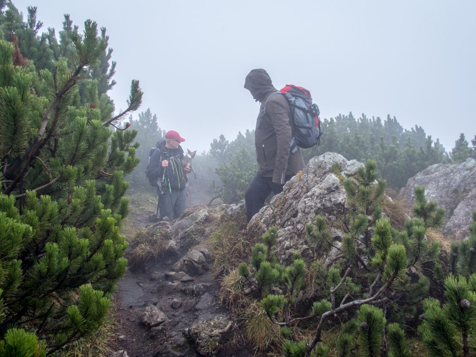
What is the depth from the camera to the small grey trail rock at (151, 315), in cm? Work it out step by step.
Edge pixels: (146, 306), (165, 321)
Physical size across the line of sight ≈ 31.7 cm
Apparent size = √((165 − 146)² + (321 − 306)²) = 24 px
Focal length ≈ 230 px
Distance from the camera = focal length × physical size / apparent size = 230 × 31.7 / 24 = 303.8 cm
